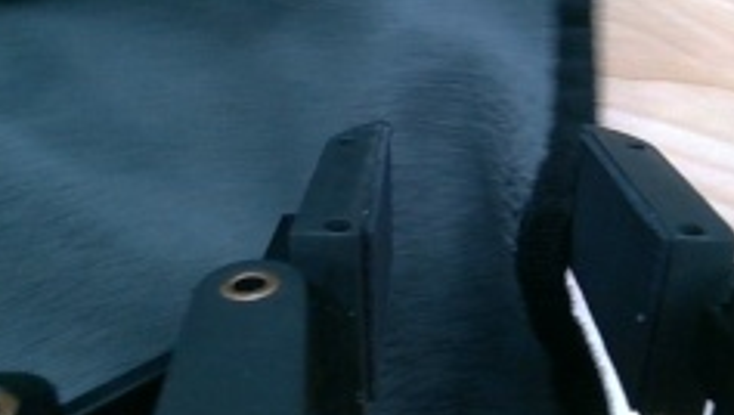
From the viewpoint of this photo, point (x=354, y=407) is 79 millimeters away.
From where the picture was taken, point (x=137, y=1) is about 179 millimeters away.
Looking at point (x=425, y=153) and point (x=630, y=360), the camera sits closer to point (x=630, y=360).
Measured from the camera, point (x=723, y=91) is 183 millimeters away.
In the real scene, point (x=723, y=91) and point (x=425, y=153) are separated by 99 millimeters, point to point.
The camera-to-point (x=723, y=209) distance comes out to 162 millimeters.
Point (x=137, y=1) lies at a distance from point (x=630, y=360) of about 154 millimeters.
